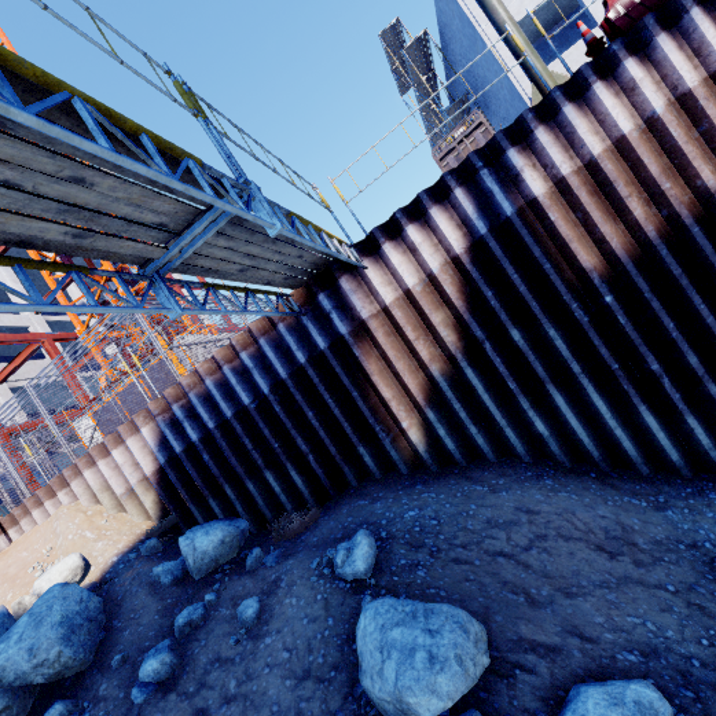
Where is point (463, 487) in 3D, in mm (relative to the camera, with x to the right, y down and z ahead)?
(1800, 2193, 7262)

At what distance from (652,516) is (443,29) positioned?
2592cm

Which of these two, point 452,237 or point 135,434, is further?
point 135,434

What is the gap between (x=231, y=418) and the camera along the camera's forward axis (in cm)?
905

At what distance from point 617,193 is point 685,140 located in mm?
1102

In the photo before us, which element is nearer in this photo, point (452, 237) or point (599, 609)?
point (599, 609)

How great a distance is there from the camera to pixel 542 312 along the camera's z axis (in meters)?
7.27

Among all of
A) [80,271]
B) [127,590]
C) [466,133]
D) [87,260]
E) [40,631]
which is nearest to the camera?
[80,271]

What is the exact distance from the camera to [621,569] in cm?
547

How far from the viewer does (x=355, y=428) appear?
8.41 meters

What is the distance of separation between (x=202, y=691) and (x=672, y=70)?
1082 centimetres

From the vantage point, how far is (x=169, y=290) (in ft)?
16.1

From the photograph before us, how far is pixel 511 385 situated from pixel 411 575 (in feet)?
11.7

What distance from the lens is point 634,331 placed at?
6917 mm

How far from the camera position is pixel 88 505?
10.3m

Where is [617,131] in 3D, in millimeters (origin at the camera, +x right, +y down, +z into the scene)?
(4023, -3483, 6810)

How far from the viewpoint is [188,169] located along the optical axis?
3.81 metres

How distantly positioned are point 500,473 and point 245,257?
5328mm

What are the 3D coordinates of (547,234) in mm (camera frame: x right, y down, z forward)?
(3160, -2034, 7279)

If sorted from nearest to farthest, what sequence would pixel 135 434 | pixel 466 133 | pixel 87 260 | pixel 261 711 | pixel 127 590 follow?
pixel 261 711, pixel 127 590, pixel 135 434, pixel 466 133, pixel 87 260

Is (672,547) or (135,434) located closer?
(672,547)

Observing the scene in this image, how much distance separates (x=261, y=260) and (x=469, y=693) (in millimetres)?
5761

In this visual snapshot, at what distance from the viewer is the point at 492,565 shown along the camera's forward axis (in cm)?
575
